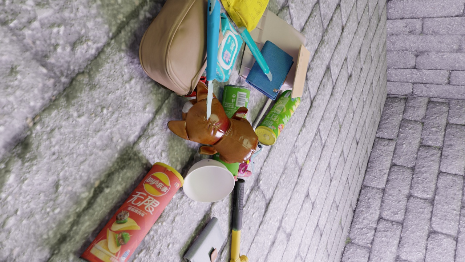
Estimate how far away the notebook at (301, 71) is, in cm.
100.0
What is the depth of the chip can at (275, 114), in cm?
107.2
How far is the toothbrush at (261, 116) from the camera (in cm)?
103.0
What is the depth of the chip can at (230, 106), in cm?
84.0
